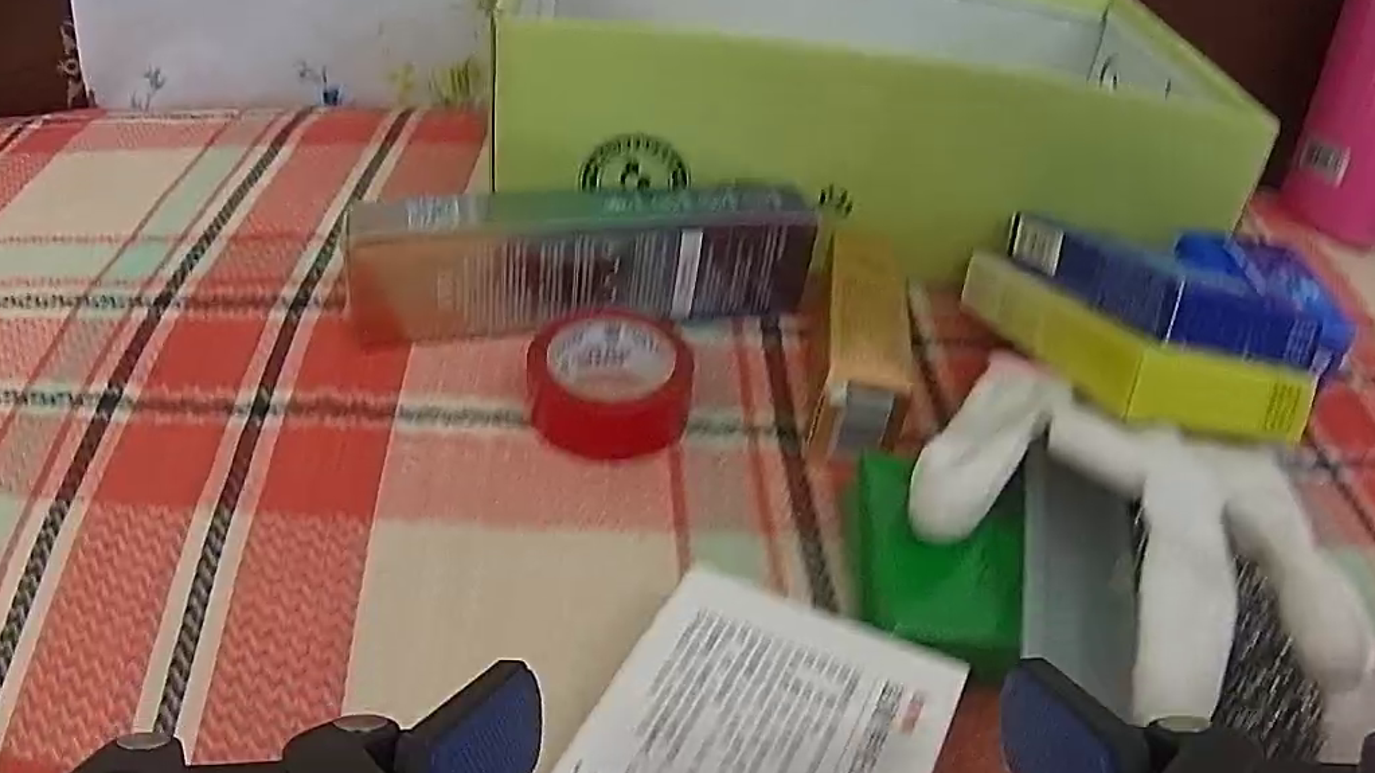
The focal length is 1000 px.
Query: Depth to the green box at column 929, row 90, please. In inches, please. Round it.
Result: Looks like 12 in.
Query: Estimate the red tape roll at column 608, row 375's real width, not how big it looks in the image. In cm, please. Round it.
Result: Best guess: 4 cm.
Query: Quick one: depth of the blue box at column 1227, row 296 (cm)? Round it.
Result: It's roughly 25 cm from the lens.
